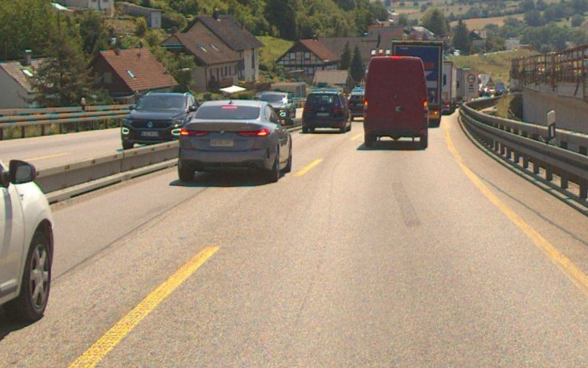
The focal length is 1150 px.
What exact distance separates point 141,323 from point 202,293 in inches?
44.9

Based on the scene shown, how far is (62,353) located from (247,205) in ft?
30.4

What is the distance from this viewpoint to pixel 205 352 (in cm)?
718

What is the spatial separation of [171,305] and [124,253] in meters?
2.99

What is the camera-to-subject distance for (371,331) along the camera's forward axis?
7.74 metres

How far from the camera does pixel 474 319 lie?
799 cm

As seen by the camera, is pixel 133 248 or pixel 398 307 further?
pixel 133 248

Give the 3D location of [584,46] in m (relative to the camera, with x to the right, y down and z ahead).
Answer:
(13.36, -6.03, 52.15)

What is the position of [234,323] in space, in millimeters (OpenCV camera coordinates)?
(-400, 903, 8013)

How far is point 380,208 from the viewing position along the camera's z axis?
16.0m

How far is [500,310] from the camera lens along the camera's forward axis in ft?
27.6

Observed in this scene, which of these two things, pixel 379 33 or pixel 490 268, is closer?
pixel 490 268

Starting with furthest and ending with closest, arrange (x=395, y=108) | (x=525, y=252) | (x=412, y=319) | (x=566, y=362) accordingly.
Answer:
1. (x=395, y=108)
2. (x=525, y=252)
3. (x=412, y=319)
4. (x=566, y=362)

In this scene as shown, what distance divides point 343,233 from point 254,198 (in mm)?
4624

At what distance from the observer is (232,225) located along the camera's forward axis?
46.2 ft

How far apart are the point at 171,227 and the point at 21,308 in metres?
6.20

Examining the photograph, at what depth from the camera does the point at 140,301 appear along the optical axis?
352 inches

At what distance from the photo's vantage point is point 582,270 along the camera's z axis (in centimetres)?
1039

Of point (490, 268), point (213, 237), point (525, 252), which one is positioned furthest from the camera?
point (213, 237)

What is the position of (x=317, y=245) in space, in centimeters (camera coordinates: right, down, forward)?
(25, 61, 1218)

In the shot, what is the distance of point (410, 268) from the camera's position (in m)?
10.5

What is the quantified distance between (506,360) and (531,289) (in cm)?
247

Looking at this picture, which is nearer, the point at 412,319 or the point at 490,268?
the point at 412,319
